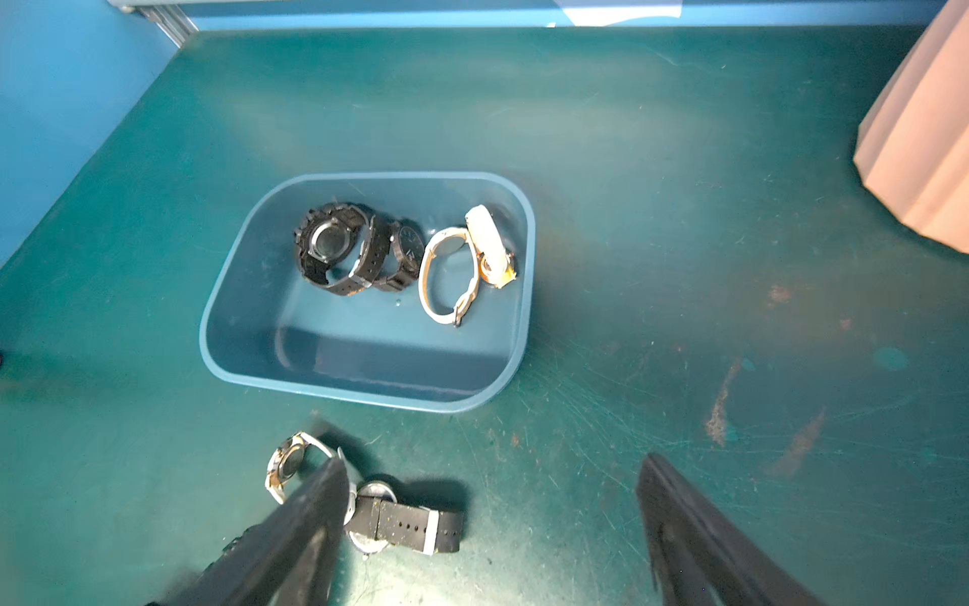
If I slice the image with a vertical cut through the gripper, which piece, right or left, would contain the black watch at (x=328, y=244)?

Left.

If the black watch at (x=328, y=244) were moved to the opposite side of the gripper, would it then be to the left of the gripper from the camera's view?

No.

